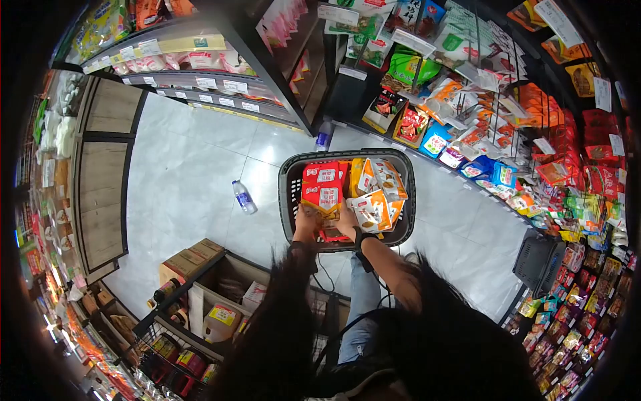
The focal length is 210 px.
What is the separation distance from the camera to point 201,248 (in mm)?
1115

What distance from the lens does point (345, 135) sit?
112.5 cm

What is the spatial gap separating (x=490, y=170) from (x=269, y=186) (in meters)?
1.30

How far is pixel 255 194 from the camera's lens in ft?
3.90

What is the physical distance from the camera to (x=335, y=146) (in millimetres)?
1217

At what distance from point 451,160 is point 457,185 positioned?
0.25 meters

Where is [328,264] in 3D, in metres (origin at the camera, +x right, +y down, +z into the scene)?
(0.002, 0.409, 1.358)

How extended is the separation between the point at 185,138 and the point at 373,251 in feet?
4.74

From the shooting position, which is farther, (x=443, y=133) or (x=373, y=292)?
(x=443, y=133)

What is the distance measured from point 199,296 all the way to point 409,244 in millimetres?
1229

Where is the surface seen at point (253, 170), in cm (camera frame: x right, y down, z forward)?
(-45.7, -20.5, 118.0)

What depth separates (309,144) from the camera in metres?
1.24

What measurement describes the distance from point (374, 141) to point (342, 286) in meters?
0.92

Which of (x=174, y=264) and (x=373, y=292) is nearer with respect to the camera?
(x=373, y=292)

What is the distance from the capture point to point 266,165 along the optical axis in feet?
3.85

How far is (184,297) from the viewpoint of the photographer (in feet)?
2.59

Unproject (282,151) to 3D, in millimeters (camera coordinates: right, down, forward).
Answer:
(-275, -316, 1184)

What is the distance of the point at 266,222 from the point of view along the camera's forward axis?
1192 millimetres

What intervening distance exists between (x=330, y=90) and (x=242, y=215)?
0.91 meters

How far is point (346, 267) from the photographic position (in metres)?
1.31
